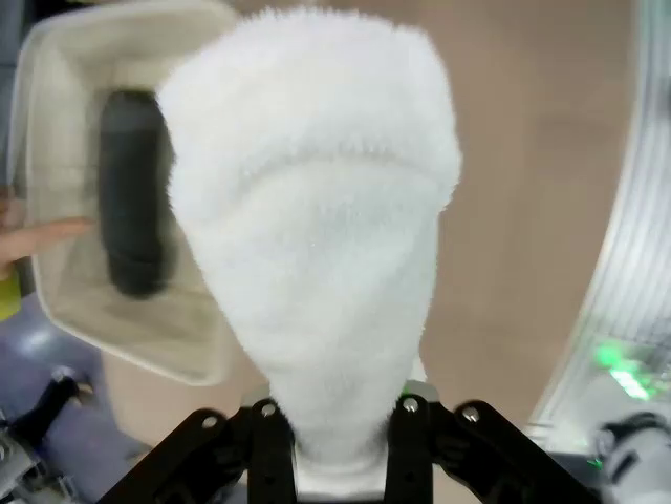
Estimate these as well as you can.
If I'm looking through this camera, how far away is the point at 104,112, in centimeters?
~29.0cm
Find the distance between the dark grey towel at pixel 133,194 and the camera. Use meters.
~0.316m
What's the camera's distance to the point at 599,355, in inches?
~19.2in
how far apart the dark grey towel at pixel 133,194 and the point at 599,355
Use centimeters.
~66.6cm
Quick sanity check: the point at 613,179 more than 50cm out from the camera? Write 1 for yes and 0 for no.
0
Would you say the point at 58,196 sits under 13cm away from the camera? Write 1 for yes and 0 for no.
0
